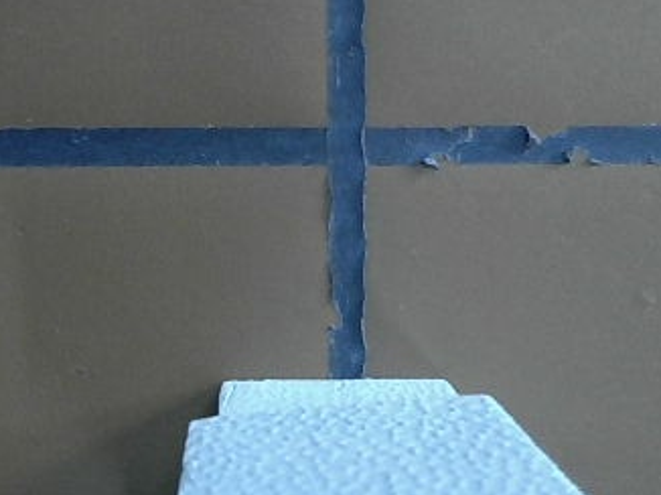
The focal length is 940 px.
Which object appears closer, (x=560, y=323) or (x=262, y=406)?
(x=262, y=406)

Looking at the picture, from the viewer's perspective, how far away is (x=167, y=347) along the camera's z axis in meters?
0.289

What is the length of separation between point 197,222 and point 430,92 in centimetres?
8.2

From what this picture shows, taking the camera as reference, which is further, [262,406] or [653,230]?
[653,230]

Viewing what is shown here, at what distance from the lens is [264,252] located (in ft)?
0.950

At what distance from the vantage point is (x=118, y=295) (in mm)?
287

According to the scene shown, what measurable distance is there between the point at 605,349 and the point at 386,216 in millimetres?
83

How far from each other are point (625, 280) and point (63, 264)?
17.6 cm

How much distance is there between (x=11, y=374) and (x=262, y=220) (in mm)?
89

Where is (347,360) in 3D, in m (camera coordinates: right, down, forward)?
(0.005, 0.035, 0.292)

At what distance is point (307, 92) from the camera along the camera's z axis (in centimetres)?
28.8

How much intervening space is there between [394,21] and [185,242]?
0.307 ft

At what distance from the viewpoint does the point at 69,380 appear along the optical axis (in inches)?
11.31

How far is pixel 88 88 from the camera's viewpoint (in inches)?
11.09

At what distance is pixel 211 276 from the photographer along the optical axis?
288 millimetres

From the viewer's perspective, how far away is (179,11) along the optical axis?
283 mm

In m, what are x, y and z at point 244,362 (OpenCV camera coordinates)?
(-0.026, 0.035, 0.290)

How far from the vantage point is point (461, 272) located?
296mm

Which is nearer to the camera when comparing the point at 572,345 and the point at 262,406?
the point at 262,406

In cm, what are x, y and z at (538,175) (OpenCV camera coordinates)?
(6.5, -2.3, 29.7)

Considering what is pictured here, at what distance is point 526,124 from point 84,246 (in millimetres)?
142
